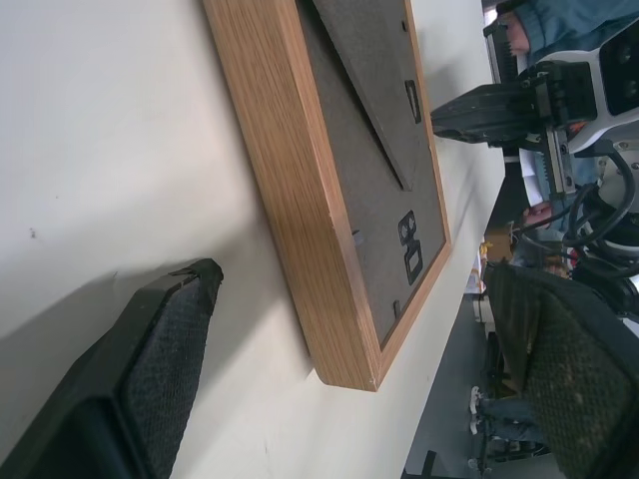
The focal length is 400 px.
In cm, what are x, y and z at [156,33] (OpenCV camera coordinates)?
(-4.0, -5.1, 9.5)

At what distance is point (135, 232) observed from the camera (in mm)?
90

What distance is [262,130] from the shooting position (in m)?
0.107

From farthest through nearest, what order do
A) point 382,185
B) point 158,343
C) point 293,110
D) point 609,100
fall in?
1. point 609,100
2. point 382,185
3. point 293,110
4. point 158,343

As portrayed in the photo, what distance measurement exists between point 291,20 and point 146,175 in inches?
2.07

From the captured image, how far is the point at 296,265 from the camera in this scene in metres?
0.119

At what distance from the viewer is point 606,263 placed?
1.147ft

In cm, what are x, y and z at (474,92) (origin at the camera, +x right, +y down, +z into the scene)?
(9.8, -9.5, 24.8)

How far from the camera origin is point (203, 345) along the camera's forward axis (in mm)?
88

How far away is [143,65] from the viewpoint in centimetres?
9.2

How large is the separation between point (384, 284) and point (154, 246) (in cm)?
7.9

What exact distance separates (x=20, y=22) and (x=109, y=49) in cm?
1.7

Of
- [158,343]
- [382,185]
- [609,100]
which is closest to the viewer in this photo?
[158,343]

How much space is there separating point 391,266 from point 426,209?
0.186 feet

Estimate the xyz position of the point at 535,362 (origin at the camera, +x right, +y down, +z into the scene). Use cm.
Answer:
(4.3, 2.4, 7.7)

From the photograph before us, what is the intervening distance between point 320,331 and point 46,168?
3.31 inches

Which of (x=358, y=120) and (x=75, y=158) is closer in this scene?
(x=75, y=158)

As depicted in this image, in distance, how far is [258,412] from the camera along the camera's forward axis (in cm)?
12.1

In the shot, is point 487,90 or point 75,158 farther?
point 487,90

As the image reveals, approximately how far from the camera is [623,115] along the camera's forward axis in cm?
22.1

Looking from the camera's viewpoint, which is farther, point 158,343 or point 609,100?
point 609,100

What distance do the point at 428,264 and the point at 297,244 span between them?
3.73 inches

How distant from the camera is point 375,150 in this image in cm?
14.1
